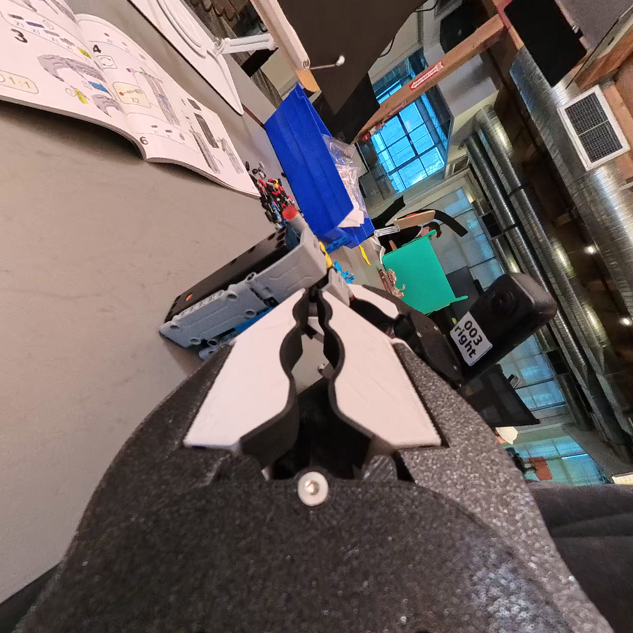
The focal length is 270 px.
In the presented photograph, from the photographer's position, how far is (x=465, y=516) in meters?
0.05

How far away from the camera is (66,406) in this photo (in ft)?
0.40

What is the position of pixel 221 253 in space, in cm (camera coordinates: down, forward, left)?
(-6.3, 26.6, 9.5)

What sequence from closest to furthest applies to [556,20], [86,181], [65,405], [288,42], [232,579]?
1. [232,579]
2. [65,405]
3. [86,181]
4. [288,42]
5. [556,20]

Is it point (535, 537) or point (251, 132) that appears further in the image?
point (251, 132)

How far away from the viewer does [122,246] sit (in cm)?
17.7

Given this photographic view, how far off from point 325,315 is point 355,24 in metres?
0.56

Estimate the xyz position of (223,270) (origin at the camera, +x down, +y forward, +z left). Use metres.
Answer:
(-0.030, 0.176, 0.061)

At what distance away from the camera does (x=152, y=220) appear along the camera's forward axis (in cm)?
20.7

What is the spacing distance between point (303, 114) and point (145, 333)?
1.786 feet

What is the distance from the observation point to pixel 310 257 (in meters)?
0.14

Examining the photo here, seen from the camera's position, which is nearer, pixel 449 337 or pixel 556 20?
pixel 449 337

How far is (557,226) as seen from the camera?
455.3 centimetres

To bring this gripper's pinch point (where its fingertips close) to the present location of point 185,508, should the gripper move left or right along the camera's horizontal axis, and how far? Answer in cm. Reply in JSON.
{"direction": "left", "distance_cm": 2.4}

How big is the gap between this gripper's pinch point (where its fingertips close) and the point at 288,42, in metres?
0.43

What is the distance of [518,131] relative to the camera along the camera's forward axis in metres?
4.50

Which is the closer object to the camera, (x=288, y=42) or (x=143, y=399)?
(x=143, y=399)

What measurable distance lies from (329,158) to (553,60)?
62.6 cm

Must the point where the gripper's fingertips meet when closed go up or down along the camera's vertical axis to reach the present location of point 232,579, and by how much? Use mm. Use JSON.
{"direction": "down", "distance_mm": 55}

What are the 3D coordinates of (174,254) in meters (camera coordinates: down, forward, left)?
(-0.050, 0.214, 0.115)

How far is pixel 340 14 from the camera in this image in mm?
400

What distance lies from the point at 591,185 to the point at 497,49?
2.69 metres

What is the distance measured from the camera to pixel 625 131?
297.4cm

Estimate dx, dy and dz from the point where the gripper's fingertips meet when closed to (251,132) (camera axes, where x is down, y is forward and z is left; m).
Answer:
(-0.325, 0.335, 0.120)

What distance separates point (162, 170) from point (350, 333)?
0.817 ft

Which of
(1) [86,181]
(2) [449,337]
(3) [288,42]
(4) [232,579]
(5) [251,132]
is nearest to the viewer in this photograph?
(4) [232,579]

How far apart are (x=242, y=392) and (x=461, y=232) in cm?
177.1
